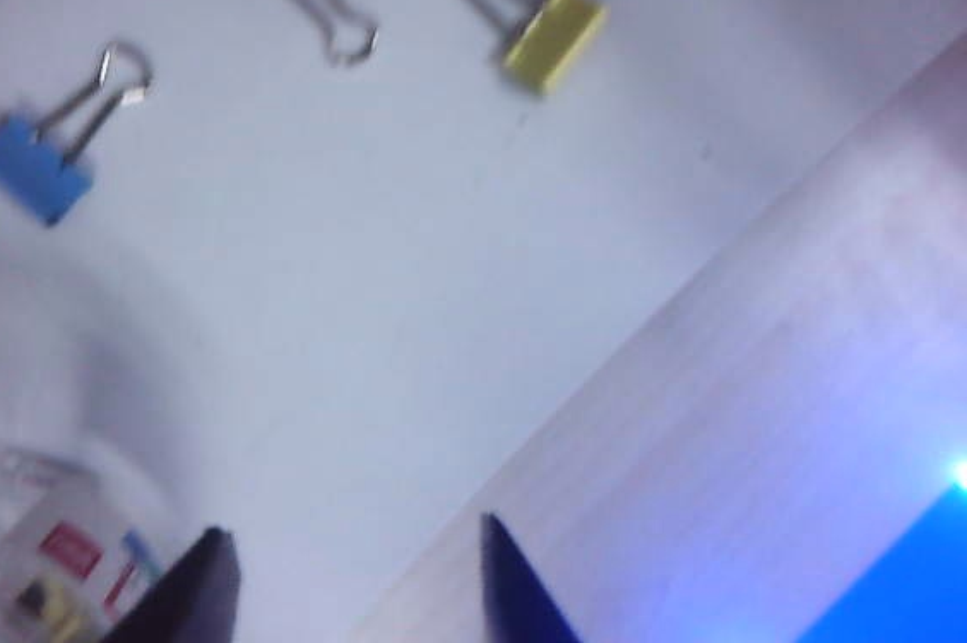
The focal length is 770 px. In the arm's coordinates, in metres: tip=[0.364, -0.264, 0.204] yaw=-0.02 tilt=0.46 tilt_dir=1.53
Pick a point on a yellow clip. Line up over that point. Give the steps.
Yellow clip: pixel (565, 23)
Going straight down, the gripper lands at: (396, 345)
Offset right in the picture ≈ 0.043 m
Offset up in the picture ≈ 0.089 m
Picture right, in the arm's axes = (cos(yaw), sin(yaw)) = (cos(-0.02), sin(-0.02)) = (1.000, -0.020)
Picture up, in the arm's axes = (-sin(yaw), cos(yaw)) = (0.020, 1.000)
Move = offset right · picture right + offset up · picture up = 0.043 · (1.000, -0.020) + 0.089 · (0.020, 1.000) = (0.045, 0.088) m
Target = tip + move = (0.364, -0.264) + (0.045, 0.088) = (0.409, -0.176) m
Distance to move = √(0.045² + 0.088²) = 0.099 m
Lined up to begin with (within 0.02 m)? 0.099 ≥ 0.02, so no
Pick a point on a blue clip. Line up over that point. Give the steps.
Blue clip: pixel (40, 173)
Going straight down, the gripper lands at: (396, 345)
Offset right in the picture ≈ -0.092 m
Offset up in the picture ≈ 0.046 m
Picture right, in the arm's axes = (cos(yaw), sin(yaw)) = (cos(-0.02), sin(-0.02)) = (1.000, -0.020)
Picture up, in the arm's axes = (-sin(yaw), cos(yaw)) = (0.020, 1.000)
Move = offset right · picture right + offset up · picture up = -0.092 · (1.000, -0.020) + 0.046 · (0.020, 1.000) = (-0.091, 0.048) m
Target = tip + move = (0.364, -0.264) + (-0.091, 0.048) = (0.273, -0.216) m
Distance to move = √((-0.091)² + 0.048²) = 0.103 m
Lined up to begin with (within 0.02 m)? 0.103 ≥ 0.02, so no
